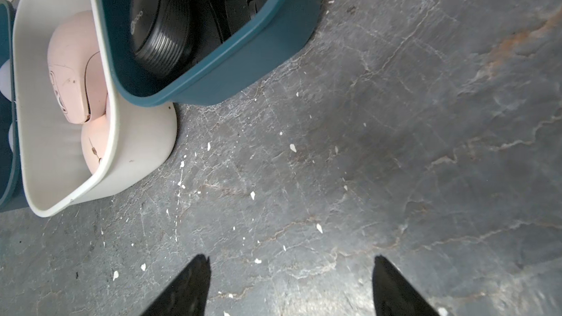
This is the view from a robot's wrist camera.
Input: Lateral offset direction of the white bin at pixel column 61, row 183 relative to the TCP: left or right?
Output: Left
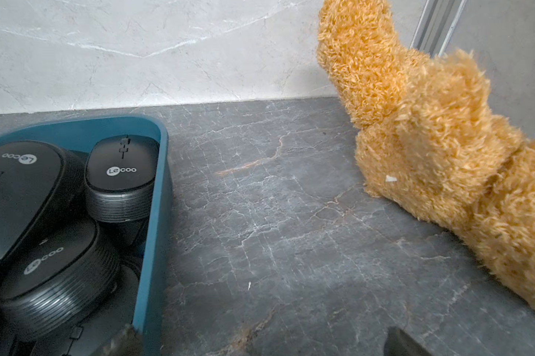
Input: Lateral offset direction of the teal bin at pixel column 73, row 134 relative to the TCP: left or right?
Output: Left
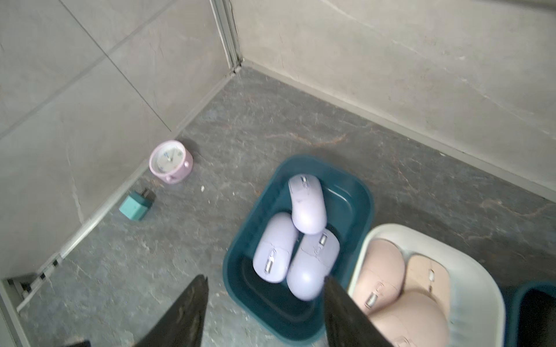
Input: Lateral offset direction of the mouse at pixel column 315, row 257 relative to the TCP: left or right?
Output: Right
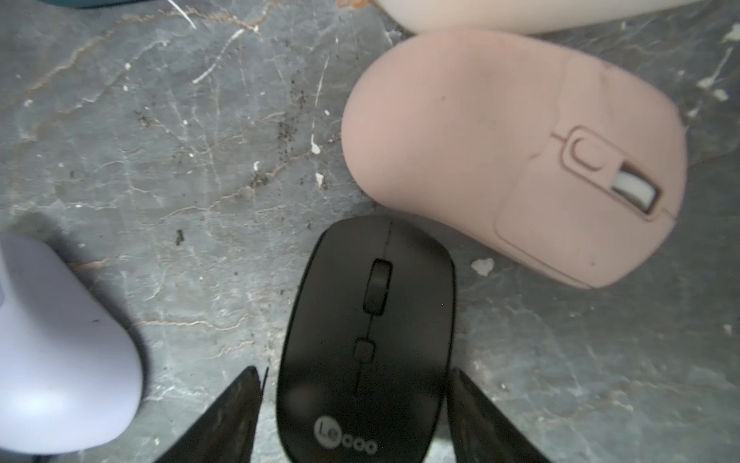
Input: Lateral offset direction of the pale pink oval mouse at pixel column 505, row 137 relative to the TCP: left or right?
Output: Right
